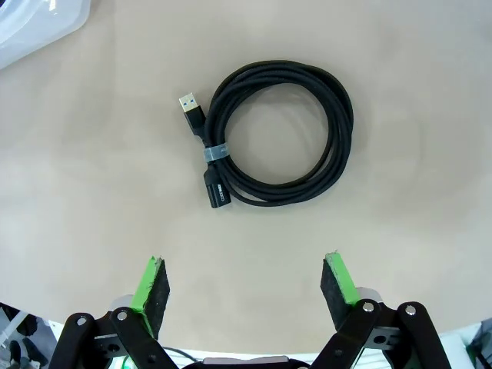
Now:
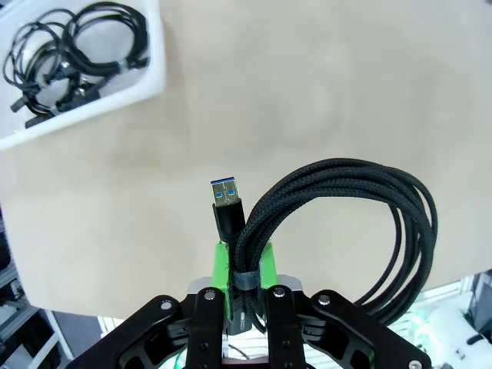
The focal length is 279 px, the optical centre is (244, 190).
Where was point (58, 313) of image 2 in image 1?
hidden
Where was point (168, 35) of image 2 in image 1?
out of view
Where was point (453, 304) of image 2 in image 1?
[458, 335]
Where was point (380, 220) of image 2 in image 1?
[397, 243]
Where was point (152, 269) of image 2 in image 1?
[69, 270]
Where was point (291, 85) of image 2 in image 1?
[276, 14]
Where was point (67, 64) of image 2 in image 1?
out of view
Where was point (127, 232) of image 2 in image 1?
[39, 219]
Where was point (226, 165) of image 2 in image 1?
[159, 135]
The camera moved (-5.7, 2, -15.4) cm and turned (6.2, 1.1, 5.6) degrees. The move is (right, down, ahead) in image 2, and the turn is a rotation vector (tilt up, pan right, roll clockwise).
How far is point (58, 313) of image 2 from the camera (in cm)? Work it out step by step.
Match in image 1: hidden, so can't triangulate
Depth ≈ 138.3 cm
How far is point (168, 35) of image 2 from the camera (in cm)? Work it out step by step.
Match in image 1: out of view, so can't triangulate
Depth ≈ 35.7 cm
